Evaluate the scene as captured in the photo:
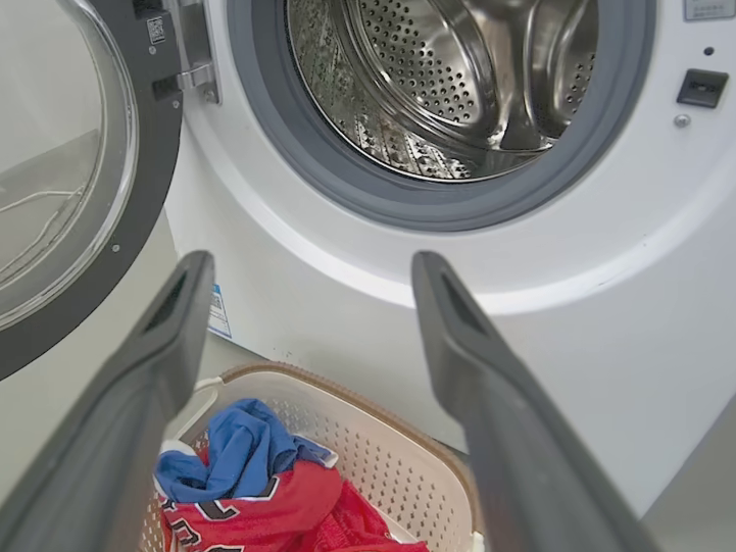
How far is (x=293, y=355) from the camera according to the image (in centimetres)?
68.1

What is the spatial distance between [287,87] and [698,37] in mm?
339

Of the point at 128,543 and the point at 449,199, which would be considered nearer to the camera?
the point at 128,543

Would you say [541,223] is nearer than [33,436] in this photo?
Yes

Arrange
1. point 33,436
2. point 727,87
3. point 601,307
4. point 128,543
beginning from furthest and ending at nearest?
point 33,436
point 601,307
point 727,87
point 128,543

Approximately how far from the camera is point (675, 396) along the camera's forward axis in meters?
0.448

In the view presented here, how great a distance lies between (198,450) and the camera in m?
0.512

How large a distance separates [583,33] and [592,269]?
0.392 meters

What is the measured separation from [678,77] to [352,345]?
40.6 centimetres

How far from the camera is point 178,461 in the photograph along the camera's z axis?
0.453 metres

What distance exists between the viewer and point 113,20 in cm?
38.9

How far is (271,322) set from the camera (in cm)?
66.0

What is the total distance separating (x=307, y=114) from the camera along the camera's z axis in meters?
0.520

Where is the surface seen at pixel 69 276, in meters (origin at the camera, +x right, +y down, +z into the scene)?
(-0.287, 0.001, 0.454)

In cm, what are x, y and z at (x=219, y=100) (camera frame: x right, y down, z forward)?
(-15.5, -18.4, 50.1)

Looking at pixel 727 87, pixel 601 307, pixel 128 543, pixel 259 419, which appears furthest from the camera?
pixel 259 419

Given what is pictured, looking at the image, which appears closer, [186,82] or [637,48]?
[637,48]

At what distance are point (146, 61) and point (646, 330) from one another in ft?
1.569

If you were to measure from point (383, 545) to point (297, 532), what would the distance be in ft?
0.280

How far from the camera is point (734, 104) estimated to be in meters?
0.321

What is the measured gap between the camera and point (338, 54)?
77.3 cm

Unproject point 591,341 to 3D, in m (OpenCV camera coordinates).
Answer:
(0.183, 0.053, 0.450)

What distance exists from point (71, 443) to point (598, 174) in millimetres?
393
